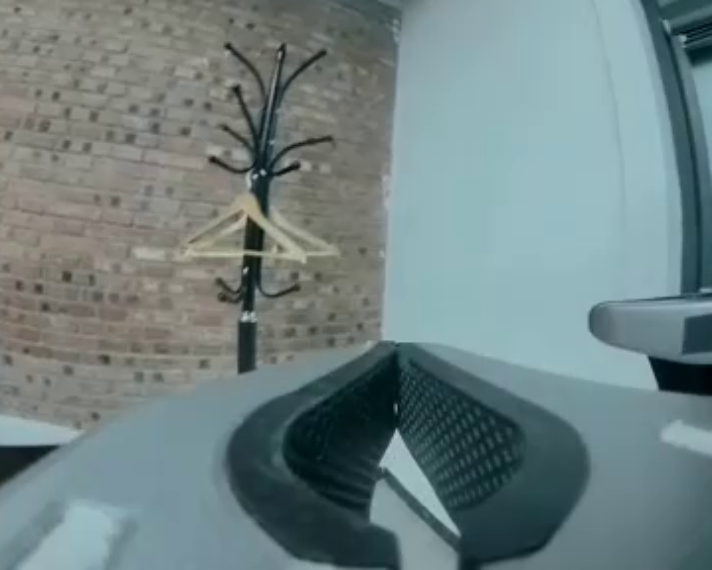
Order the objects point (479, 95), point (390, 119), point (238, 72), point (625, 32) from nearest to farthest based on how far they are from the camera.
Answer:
point (625, 32) < point (479, 95) < point (238, 72) < point (390, 119)

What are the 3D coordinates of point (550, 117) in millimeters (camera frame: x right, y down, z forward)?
(553, -446, 644)

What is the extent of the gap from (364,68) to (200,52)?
0.756 m

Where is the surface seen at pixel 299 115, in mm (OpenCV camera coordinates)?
(-254, -696, 1113)

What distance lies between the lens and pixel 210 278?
1101 mm

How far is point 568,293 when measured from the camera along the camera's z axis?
675 millimetres

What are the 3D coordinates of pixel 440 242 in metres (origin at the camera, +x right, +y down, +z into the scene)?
(0.315, -0.152, 1.088)

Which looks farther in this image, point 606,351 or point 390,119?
point 390,119

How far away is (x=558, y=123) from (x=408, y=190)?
694mm

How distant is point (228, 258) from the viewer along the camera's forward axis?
1.116 m

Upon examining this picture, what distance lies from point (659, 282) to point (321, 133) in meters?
1.258

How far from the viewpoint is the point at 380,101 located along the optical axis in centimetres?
125.5

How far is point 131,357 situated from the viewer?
3.360 feet

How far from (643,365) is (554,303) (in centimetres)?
26.9

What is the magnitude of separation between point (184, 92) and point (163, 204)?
0.439 meters

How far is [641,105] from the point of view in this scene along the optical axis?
410mm

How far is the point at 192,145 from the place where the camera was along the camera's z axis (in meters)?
0.970

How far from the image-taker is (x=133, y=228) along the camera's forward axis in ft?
3.109

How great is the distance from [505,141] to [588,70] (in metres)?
0.331

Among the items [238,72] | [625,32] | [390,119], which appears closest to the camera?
[625,32]

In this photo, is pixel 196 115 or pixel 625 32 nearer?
pixel 625 32

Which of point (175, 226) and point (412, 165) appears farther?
point (412, 165)

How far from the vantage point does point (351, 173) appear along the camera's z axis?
126.0 cm
